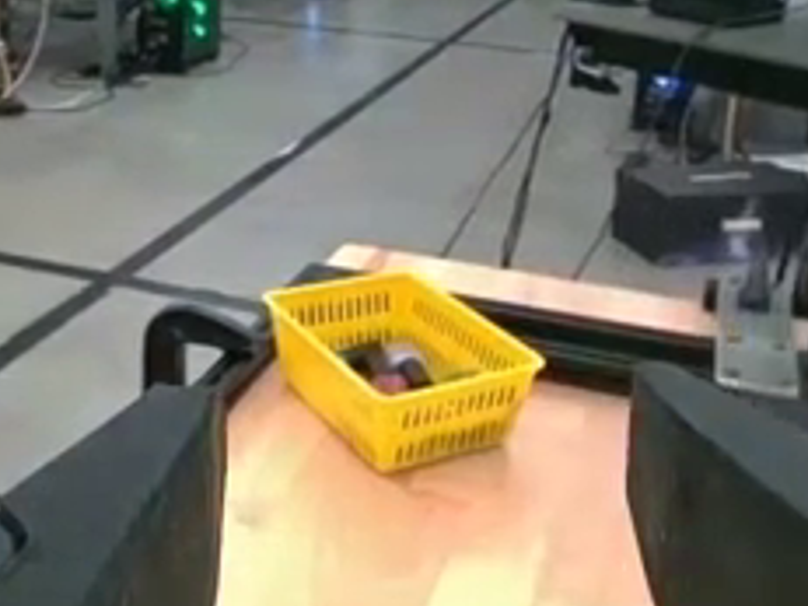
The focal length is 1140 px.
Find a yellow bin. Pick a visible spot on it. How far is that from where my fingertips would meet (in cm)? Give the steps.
Where the fingertips would meet: at (422, 405), depth ≈ 11.0 cm
Yellow bin: at (404, 429), depth ≈ 62.0 cm
Ahead = object depth - fingertip depth = 62.0 - 11.0 = 51.0 cm
Right of the fingertips ≈ 3.7 cm
Down from the fingertips ≈ 10.2 cm
Straight-line distance = sqrt(ahead^2 + right^2 + down^2) = sqrt(51.0^2 + 3.7^2 + 10.2^2) = 52.1 cm
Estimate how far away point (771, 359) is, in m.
0.74
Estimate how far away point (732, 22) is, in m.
1.21
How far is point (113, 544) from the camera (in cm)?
6.9
